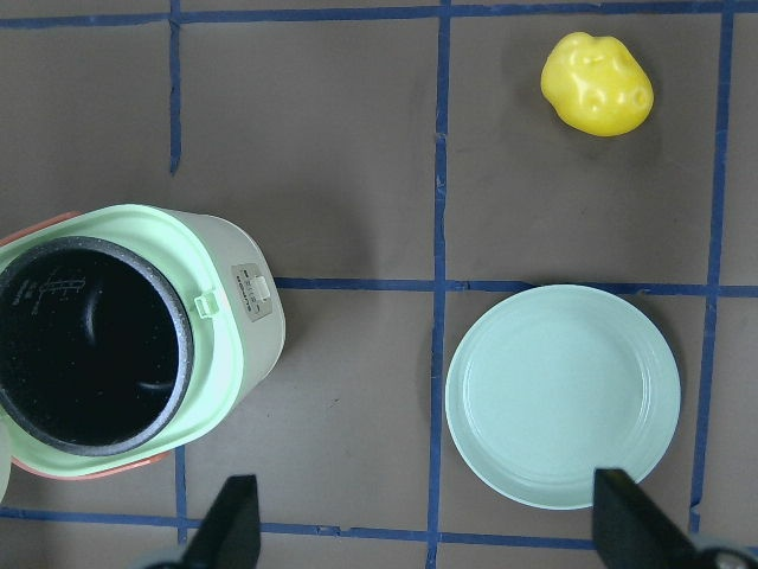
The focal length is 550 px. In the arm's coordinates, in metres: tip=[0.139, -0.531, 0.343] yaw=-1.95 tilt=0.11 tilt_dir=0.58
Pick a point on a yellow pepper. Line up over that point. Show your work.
Yellow pepper: pixel (598, 89)
Spot straight below the gripper: (429, 334)
Error right in the picture: about 0.138 m
Error up in the picture: about 0.201 m
Picture right, in the arm's axes = (cos(yaw), sin(yaw)) = (cos(-1.95), sin(-1.95)) = (-0.370, -0.929)
Picture up, in the arm's axes = (-sin(yaw), cos(yaw)) = (0.929, -0.370)
Move = error right * picture right + error up * picture up = 0.138 * (-0.370, -0.929) + 0.201 * (0.929, -0.370) = (0.136, -0.203) m
Goal = tip + move = (0.139, -0.531) + (0.136, -0.203) = (0.275, -0.734) m
Length of the move = sqrt(0.136^2 + (-0.203)^2) = 0.244 m
Lined up before the move (within 0.02 m)? 0.244 >= 0.02, so no
